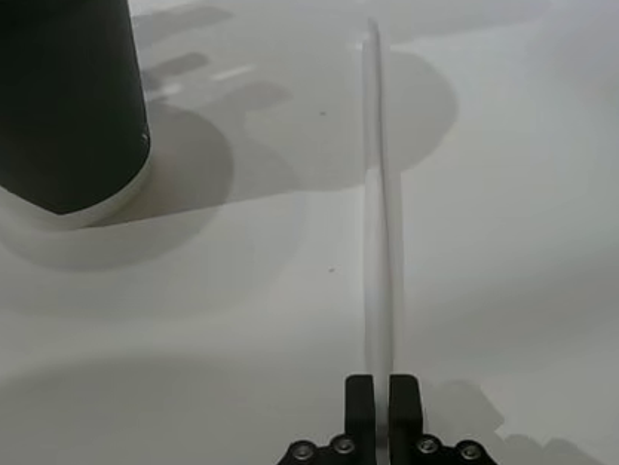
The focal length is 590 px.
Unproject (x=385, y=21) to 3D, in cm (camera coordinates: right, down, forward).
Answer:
(4.0, -11.1, 31.3)

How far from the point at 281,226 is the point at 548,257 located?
10.1cm

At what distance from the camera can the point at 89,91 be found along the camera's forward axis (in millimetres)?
182

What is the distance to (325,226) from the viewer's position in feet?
0.73

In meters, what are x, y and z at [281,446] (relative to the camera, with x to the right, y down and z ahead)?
(-0.008, 0.064, 0.171)

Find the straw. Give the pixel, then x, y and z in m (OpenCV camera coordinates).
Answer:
(377, 205), at (0.027, -0.010, 0.228)

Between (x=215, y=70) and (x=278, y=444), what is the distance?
7.34 inches

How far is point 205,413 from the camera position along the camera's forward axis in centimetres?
17.8

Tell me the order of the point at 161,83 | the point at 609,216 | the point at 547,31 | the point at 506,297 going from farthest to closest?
the point at 547,31, the point at 161,83, the point at 609,216, the point at 506,297

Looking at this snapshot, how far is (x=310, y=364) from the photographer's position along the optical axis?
0.614ft

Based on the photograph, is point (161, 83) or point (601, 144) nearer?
point (601, 144)

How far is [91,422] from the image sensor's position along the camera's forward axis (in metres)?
0.18

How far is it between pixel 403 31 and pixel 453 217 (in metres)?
0.13

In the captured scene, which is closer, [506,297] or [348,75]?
[506,297]

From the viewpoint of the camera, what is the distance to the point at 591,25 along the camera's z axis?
0.31m

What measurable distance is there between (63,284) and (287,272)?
0.08 metres

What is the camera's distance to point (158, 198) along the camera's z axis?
23.6 cm

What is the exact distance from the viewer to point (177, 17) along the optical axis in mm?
320
